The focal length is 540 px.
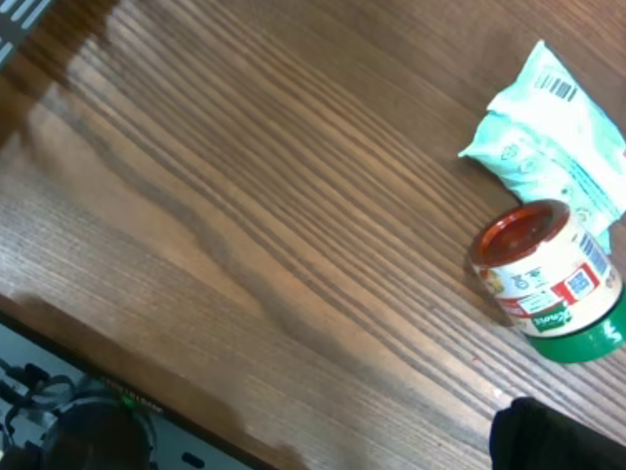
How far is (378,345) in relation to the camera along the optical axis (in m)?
0.374

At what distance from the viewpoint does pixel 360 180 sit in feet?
1.170

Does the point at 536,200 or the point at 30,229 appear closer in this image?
the point at 30,229

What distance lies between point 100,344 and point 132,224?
8.0cm

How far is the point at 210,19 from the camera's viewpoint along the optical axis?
0.323 m

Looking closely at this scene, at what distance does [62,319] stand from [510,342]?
0.303m

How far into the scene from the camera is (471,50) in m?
0.362

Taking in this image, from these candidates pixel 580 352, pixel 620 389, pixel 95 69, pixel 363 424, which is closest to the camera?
pixel 95 69

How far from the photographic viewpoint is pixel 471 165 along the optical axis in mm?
372

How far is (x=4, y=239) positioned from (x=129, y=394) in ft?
0.402

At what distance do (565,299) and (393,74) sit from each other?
168mm

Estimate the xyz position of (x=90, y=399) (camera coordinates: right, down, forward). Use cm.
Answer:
(-13.3, 9.8, 31.0)

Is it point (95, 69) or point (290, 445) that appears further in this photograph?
point (290, 445)

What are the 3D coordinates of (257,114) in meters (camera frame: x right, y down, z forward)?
(-0.035, -0.075, 0.336)

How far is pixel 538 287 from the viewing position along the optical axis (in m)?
0.326

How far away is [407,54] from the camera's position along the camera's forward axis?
353 millimetres

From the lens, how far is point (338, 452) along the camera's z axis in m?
0.378

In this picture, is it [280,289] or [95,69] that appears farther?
[280,289]

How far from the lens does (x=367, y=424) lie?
38.0 centimetres

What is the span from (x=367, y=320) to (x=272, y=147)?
132 millimetres

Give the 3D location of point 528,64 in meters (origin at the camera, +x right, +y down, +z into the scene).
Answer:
(0.133, -0.106, 0.354)

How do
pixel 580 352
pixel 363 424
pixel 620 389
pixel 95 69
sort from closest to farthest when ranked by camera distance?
pixel 95 69 < pixel 580 352 < pixel 363 424 < pixel 620 389

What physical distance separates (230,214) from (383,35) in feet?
0.485
